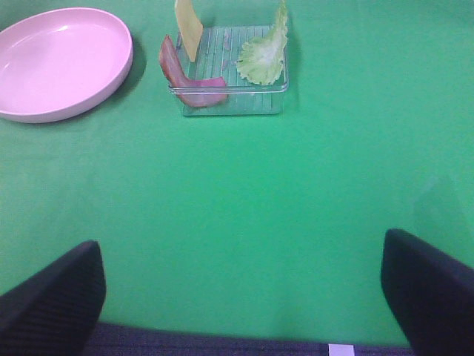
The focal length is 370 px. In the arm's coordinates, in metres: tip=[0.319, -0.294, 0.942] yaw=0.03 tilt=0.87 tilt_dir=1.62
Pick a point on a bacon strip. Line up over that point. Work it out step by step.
Bacon strip: pixel (168, 58)
Spot straight below the gripper: (236, 328)
Error right in the image ≈ -0.070 m
Error up in the image ≈ 0.260 m
Image right, in the arm's axes = (cos(yaw), sin(yaw)) = (cos(0.03), sin(0.03)) = (1.000, 0.030)
Image up, in the arm's axes = (-sin(yaw), cos(yaw)) = (-0.030, 1.000)
Move = error right * image right + error up * image up = -0.070 * (1.000, 0.030) + 0.260 * (-0.030, 1.000) = (-0.078, 0.258) m
Target = tip + move = (0.319, -0.294) + (-0.078, 0.258) = (0.241, -0.036) m
Length of the move = sqrt((-0.078)^2 + 0.258^2) = 0.270 m
Lined up before the move (within 0.02 m)? 0.270 >= 0.02, so no
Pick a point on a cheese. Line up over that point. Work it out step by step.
Cheese: pixel (189, 25)
Spot straight below the gripper: (236, 328)
Error right in the image ≈ -0.058 m
Error up in the image ≈ 0.367 m
Image right, in the arm's axes = (cos(yaw), sin(yaw)) = (cos(0.03), sin(0.03)) = (1.000, 0.030)
Image up, in the arm's axes = (-sin(yaw), cos(yaw)) = (-0.030, 1.000)
Move = error right * image right + error up * image up = -0.058 * (1.000, 0.030) + 0.367 * (-0.030, 1.000) = (-0.069, 0.365) m
Target = tip + move = (0.319, -0.294) + (-0.069, 0.365) = (0.250, 0.071) m
Length of the move = sqrt((-0.069)^2 + 0.365^2) = 0.371 m
Lined up before the move (within 0.02 m)? 0.371 >= 0.02, so no
